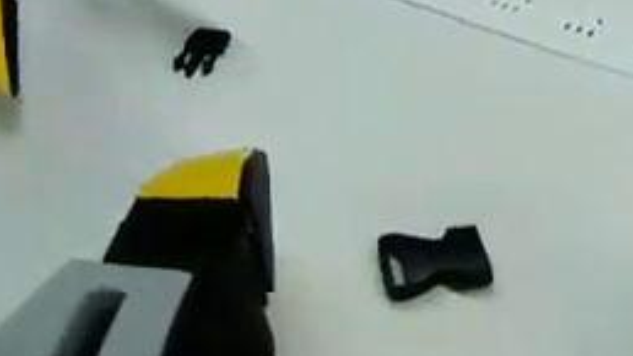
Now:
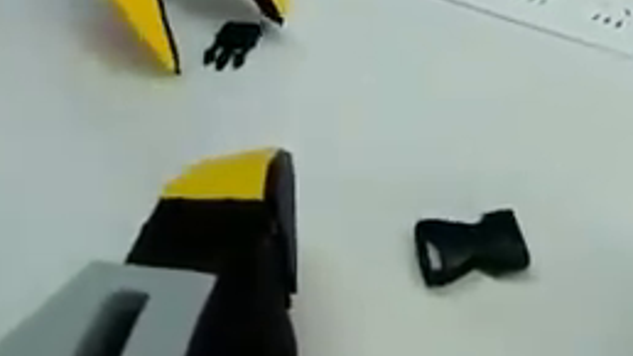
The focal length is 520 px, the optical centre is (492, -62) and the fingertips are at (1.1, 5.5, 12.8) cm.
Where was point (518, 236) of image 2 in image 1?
[481, 252]
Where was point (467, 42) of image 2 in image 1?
[436, 51]
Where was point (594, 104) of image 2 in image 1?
[565, 115]
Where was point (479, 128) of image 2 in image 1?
[445, 139]
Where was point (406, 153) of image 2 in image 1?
[370, 164]
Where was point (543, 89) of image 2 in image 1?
[512, 99]
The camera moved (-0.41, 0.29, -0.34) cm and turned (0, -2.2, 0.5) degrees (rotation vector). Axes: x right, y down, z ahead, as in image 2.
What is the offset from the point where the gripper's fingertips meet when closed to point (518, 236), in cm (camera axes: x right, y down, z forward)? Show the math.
Same point in image 1: (481, 252)
Lens distortion: too large to triangulate
Depth by eye ≈ 12.5 cm
Right of the camera ≈ 0.7 cm
Down from the camera ≈ 8.1 cm
Offset = (right, down, depth) − fingertips = (0.7, 8.1, 12.5) − (1.1, 5.5, 12.8) = (-0.4, 2.6, -0.3) cm
Is that point where the fingertips would close? no
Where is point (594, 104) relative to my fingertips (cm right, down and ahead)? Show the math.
Same point in image 1: (565, 115)
Lens distortion: small
Corrected for the turn = (565, 115) rotated by (0, 2.2, -0.5) degrees = (587, 115)
Shift in y = 115 − 104 = 11 px
Pixels from centre = 115 − (-62) = 177 px
Depth = (focal length × move down − pixels from centre × move ahead) / shift = (520 × 0.29 − 177 × (-0.34)) / 11 = (150.8 − (-60.18)) / 11 = 210.98 / 11 = 19.2 cm
Right of the camera ≈ 4.0 cm
Down from the camera ≈ 6.4 cm
Offset = (right, down, depth) − fingertips = (4.0, 6.4, 19.2) − (1.1, 5.5, 12.8) = (2.9, 0.9, 6.4) cm
Is that point where the fingertips would close? no
